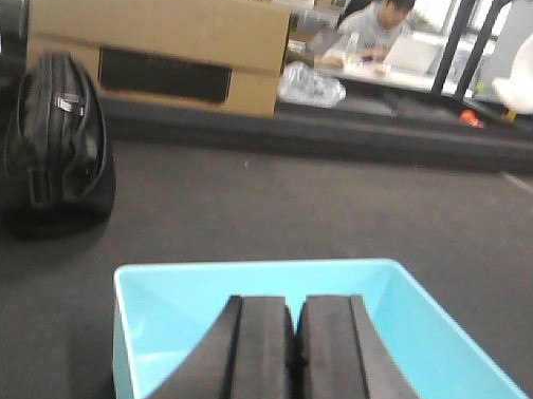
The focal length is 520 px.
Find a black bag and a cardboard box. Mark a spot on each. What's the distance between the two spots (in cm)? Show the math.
Black bag: at (51, 187), depth ≈ 61.7 cm
Cardboard box: at (91, 7), depth ≈ 91.4 cm
Difference in the image plane ≈ 31.5 cm
Depth difference = 91.4 − 61.7 = 29.7 cm
Straight-line distance = √(difference in the image plane² + depth difference²) = √(31.5² + 29.7²) = 43.3 cm
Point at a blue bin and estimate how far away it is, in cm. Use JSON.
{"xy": [168, 303], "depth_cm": 50.7}
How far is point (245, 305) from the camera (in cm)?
10.5
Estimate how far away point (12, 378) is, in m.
0.47
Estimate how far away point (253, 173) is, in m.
1.01
